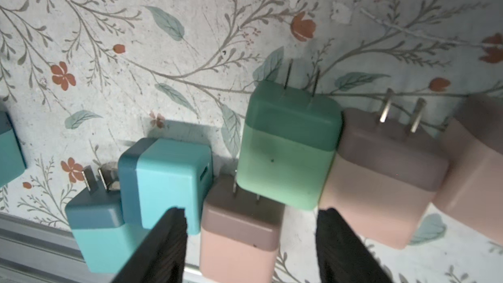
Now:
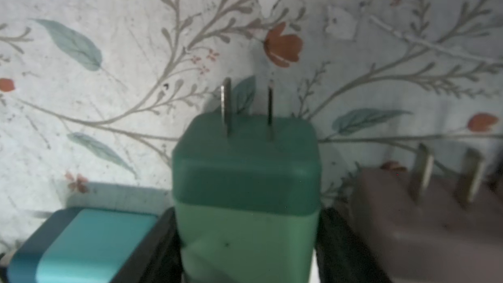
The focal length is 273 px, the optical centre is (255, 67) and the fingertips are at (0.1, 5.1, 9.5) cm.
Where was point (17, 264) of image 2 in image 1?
[124, 160]
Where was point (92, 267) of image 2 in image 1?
[174, 165]
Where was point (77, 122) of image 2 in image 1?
[163, 75]
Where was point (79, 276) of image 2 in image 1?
[164, 171]
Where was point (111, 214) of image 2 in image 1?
[179, 142]
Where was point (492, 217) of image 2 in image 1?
[424, 141]
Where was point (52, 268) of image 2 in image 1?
[146, 164]
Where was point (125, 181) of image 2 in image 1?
[190, 120]
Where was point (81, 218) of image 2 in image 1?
[160, 142]
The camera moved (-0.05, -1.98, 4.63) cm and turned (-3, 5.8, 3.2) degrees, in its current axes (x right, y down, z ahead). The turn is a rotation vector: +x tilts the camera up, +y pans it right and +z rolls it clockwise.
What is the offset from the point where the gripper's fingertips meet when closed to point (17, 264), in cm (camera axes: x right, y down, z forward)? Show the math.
Same point in image 1: (124, 160)
Lens distortion: small
With the camera's turn undone = (124, 160) rotated by (3, -5.8, -3.2) degrees = (96, 157)
Shift in y = 157 - 264 = -107 px
Pixels from centre = 157 - 67 = 90 px
Depth = (focal length × move down - pixels from centre × move ahead) / shift = (273 × (-1.98) - 90 × 4.63) / (-107) = (-540.54 - 416.7) / (-107) = -957.24 / (-107) = 8.9 cm
Right of the camera ≈ -7.9 cm
Down from the camera ≈ 6.1 cm
From the fingertips = (right, down, depth) - fingertips = (-7.9, 6.1, 8.9) - (0.1, 5.1, 9.5) = (-8.0, 1.0, -0.6) cm
Would closing now pinch that exact spot? no
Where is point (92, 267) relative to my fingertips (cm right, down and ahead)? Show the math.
Same point in image 1: (174, 165)
Lens distortion: small
With the camera's turn undone = (174, 165) rotated by (3, -5.8, -3.2) degrees = (150, 157)
Shift in y = 157 - 267 = -110 px
Pixels from centre = 157 - 67 = 90 px
Depth = (focal length × move down - pixels from centre × move ahead) / shift = (273 × (-1.98) - 90 × 4.63) / (-110) = (-540.54 - 416.7) / (-110) = -957.24 / (-110) = 8.7 cm
Right of the camera ≈ -5.2 cm
Down from the camera ≈ 6.0 cm
From the fingertips = (right, down, depth) - fingertips = (-5.2, 6.0, 8.7) - (0.1, 5.1, 9.5) = (-5.3, 0.9, -0.8) cm
Would closing now pinch that exact spot? no
